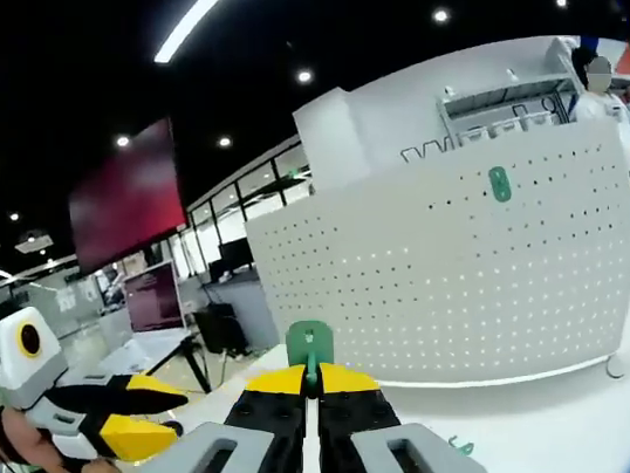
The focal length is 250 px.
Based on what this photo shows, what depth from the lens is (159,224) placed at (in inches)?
23.01

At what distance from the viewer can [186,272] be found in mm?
5444

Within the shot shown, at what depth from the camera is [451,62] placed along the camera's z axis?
196.1cm

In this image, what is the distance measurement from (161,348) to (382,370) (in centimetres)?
62.5

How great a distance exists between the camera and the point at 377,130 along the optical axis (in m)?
2.634

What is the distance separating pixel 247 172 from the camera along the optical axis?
4.536 m

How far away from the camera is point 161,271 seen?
2.308 ft

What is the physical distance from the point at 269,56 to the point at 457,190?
111.67 inches

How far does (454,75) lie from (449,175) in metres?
2.783

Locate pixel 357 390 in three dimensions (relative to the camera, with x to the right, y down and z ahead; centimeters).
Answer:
(1.6, 5.6, 7.7)

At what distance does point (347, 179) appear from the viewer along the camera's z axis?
2.687 metres

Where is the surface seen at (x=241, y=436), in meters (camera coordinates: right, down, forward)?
(-0.020, 0.053, 0.048)

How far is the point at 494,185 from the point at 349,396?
0.304 meters

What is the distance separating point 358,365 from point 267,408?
0.421 m

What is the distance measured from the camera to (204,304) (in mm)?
2788

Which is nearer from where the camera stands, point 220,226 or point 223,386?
point 223,386

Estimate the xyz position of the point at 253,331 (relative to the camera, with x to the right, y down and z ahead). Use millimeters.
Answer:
(-643, 993, 2395)

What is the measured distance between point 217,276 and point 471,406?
2.937 metres

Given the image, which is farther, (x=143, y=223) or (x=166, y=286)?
(x=166, y=286)

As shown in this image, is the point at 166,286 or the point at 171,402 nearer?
the point at 171,402

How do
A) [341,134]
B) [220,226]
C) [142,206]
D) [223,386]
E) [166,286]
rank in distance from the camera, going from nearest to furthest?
[223,386] < [142,206] < [166,286] < [341,134] < [220,226]

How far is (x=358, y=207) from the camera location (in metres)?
0.366

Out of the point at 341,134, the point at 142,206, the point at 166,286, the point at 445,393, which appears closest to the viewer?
the point at 445,393
